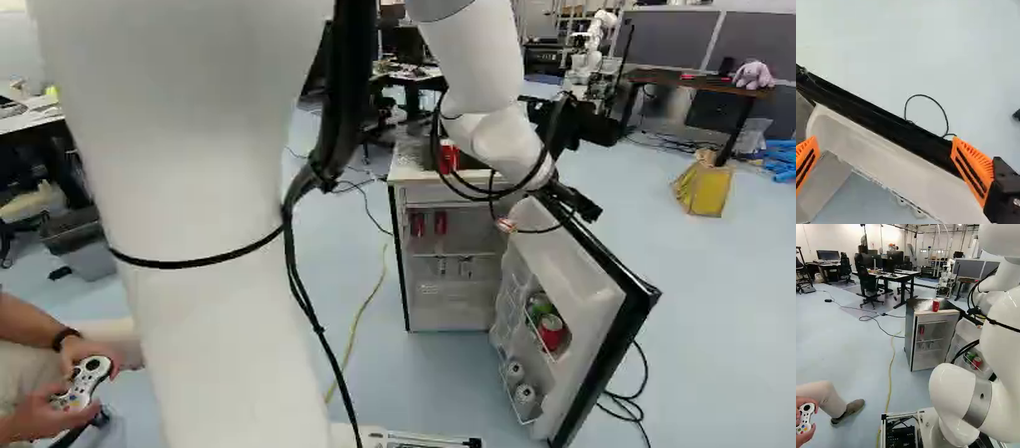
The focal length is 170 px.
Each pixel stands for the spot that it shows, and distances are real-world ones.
Q: distance between the point at (990,37) and the point at (801,166)? Best guess: 5.5 feet.
Is it the case that the point at (801,166) lies farther from the camera than the point at (876,193)? No.
How far back from the lens is the point at (955,145)? The camera is 0.6 feet from the point at (955,145).
Looking at this photo, what's the depth of the point at (902,70)? Roughly 4.2 feet.
So how far away from us is the point at (990,37) in this picture? The depth is 4.8 feet.
Depth to the point at (921,39), please. It's roughly 4.7 feet from the lens.
In this picture, how far from the camera is the point at (978,57)? Looks like 4.5 feet.
I want to know how far the point at (955,145) is from the point at (902,70). Close to 3.8 feet.
